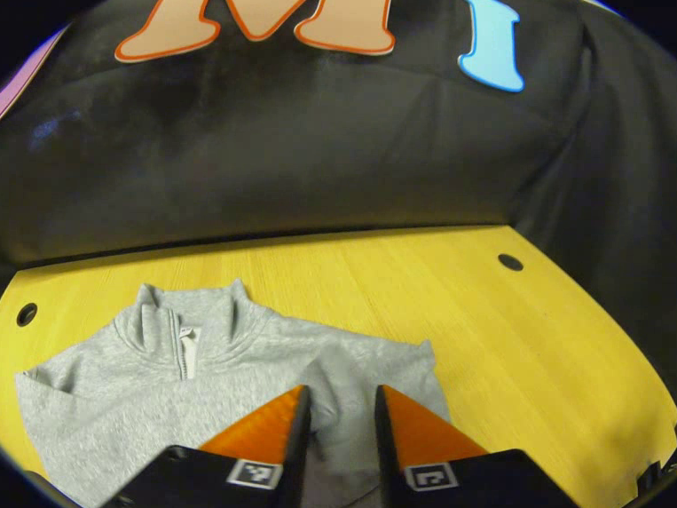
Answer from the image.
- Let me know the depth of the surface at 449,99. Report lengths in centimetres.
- around 34.9 centimetres
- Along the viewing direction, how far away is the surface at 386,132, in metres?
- around 0.365 metres
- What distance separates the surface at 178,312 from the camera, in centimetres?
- around 26.3 centimetres
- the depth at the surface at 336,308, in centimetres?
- around 30.9 centimetres
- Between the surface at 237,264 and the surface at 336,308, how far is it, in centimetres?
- around 15.4 centimetres
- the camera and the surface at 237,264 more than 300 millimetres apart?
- yep
